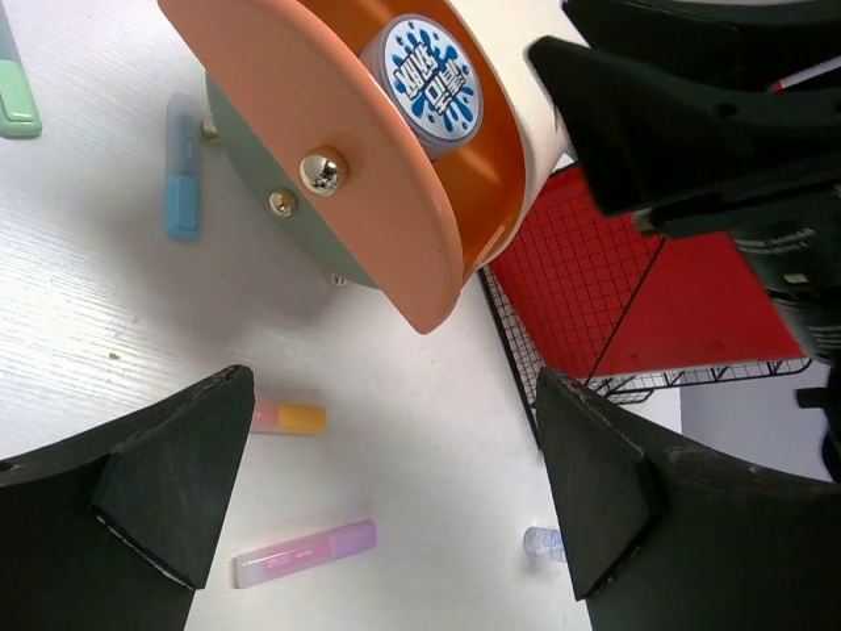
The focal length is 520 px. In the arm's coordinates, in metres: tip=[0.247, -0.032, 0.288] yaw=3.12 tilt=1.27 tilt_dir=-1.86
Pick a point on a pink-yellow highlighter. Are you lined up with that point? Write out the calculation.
Pink-yellow highlighter: pixel (272, 561)
Going straight down, the gripper lands at: (138, 431)
Offset right in the picture ≈ 0.103 m
Offset up in the picture ≈ -0.092 m
Picture right, in the arm's axes = (cos(yaw), sin(yaw)) = (cos(3.12), sin(3.12)) = (-1.000, 0.022)
Picture up, in the arm's axes = (-sin(yaw), cos(yaw)) = (-0.022, -1.000)
Move = offset right × picture right + offset up × picture up = 0.103 × (-1.000, 0.022) + (-0.092) × (-0.022, -1.000) = (-0.101, 0.094) m
Target = tip + move = (0.247, -0.032) + (-0.101, 0.094) = (0.146, 0.062) m
Length of the move = √((-0.101)² + 0.094²) = 0.138 m
Lined up (within 0.02 m)? 0.138 ≥ 0.02, so no
